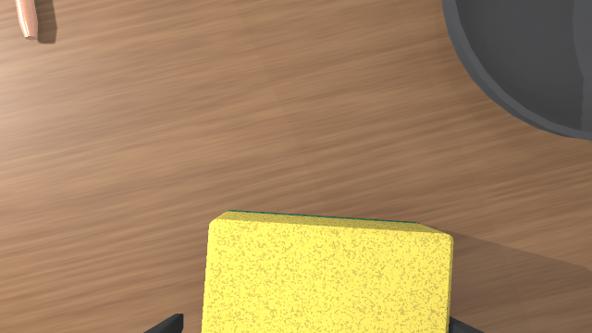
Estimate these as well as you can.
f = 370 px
In order to align with point (243, 114), should the arm translate left or right? Reply in plain English.
Should be left.
is point (38, 326) on the gripper's right side
no
can u tell if point (22, 163) is left or right of gripper
Reply in plain English.
It's left for point (22, 163).
